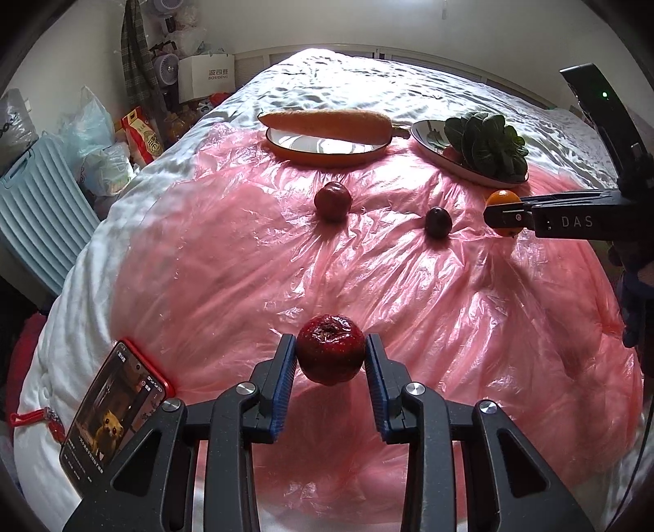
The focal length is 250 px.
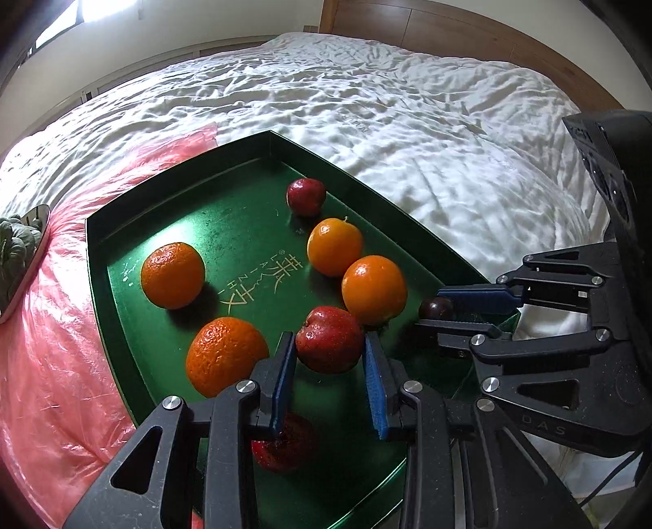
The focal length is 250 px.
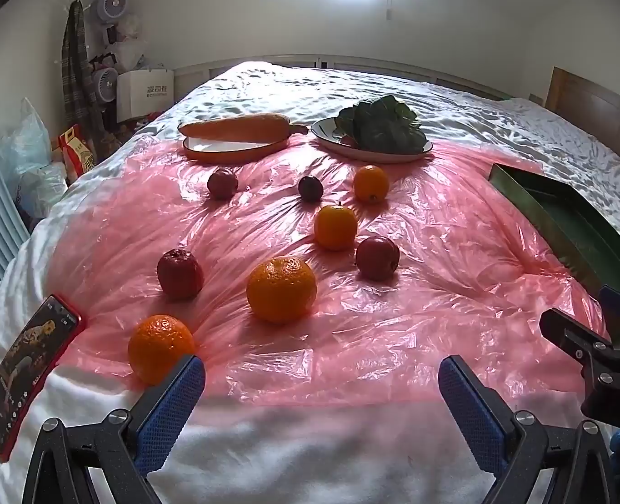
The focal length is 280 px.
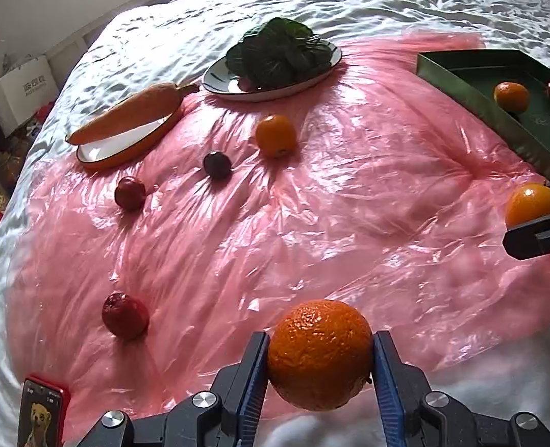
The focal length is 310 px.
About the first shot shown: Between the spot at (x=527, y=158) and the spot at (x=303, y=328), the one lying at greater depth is the spot at (x=527, y=158).
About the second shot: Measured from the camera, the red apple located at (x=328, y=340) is 104 mm away.
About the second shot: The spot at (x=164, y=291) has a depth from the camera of 123 mm.
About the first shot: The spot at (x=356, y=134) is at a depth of 285 mm.
